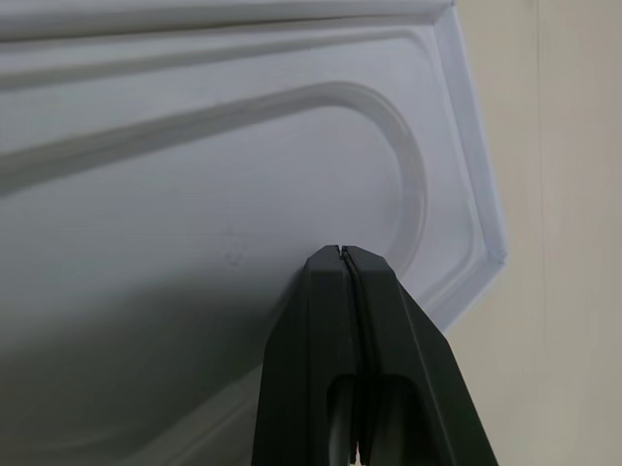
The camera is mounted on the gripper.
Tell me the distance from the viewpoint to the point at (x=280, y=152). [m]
Around 0.09 m
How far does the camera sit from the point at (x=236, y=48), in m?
Around 0.08 m
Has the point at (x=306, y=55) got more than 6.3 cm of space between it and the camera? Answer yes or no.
Yes
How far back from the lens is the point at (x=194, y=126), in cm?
Around 7 cm
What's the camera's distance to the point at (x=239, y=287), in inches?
Around 3 in
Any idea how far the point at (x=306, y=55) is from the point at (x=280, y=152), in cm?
Around 2 cm
